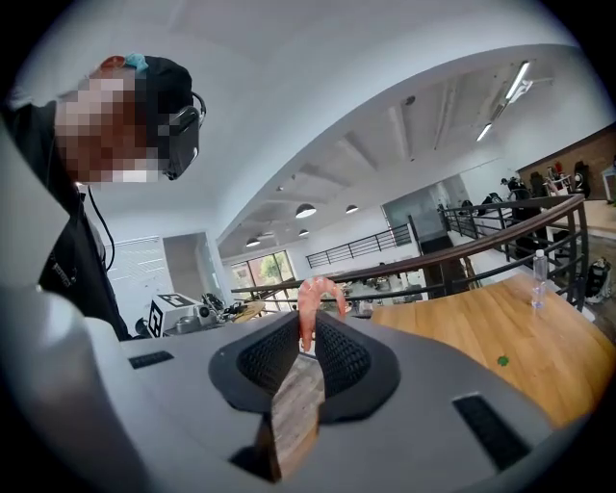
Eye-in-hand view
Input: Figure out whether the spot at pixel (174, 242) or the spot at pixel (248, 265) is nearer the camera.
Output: the spot at pixel (174, 242)
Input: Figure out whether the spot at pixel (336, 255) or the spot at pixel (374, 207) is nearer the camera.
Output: the spot at pixel (374, 207)
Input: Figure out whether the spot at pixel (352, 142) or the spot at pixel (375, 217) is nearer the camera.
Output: the spot at pixel (352, 142)
